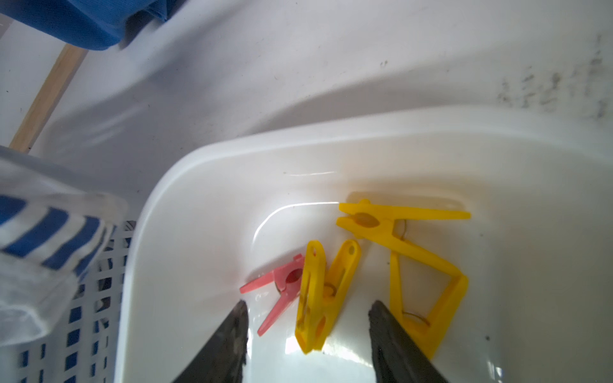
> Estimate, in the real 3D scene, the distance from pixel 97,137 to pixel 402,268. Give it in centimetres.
It's about 33.3 cm.
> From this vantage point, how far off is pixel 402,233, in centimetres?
Pixel 402,233 sits about 10.2 cm away.
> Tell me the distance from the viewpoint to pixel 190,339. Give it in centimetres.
The depth is 10.8 cm.
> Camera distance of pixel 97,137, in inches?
9.7 in.
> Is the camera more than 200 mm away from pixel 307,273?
no
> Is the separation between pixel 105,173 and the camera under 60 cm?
yes
